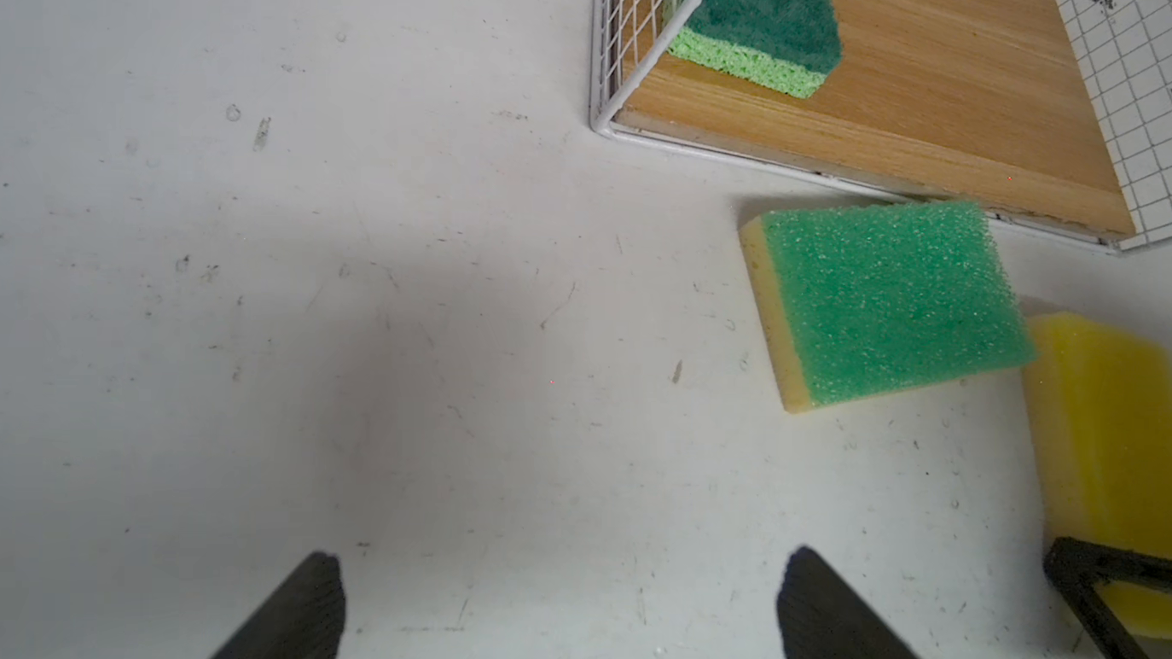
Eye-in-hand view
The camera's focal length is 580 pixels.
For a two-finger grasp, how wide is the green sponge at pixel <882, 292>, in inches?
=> 3 inches
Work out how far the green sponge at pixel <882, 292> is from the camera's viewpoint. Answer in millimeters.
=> 223 millimeters
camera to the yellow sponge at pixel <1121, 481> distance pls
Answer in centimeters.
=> 23 centimeters
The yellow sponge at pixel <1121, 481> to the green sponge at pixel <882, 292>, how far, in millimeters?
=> 120 millimeters
